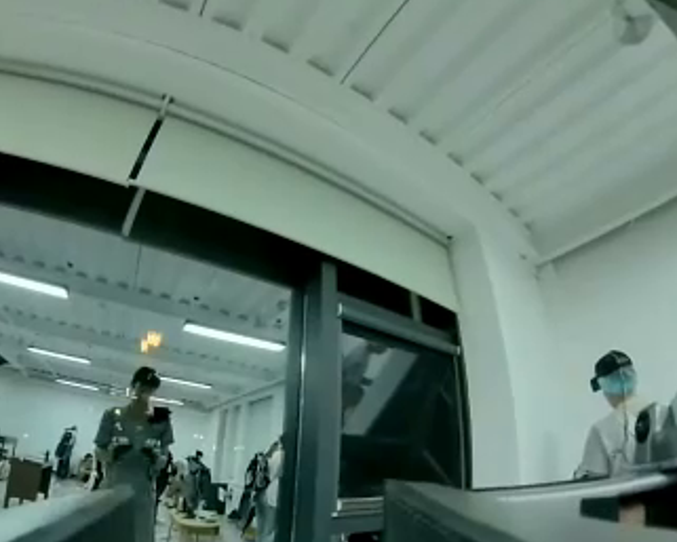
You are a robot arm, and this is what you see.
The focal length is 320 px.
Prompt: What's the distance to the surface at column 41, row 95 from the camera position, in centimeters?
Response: 85.3 cm

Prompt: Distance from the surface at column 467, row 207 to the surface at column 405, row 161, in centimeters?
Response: 51.7 cm

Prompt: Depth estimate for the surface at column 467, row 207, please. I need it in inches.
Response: 75.5 in

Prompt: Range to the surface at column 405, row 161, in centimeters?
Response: 165.6 cm

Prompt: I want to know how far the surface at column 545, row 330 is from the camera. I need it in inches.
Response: 81.6 in

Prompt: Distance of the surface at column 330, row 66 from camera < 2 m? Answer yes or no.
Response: Yes

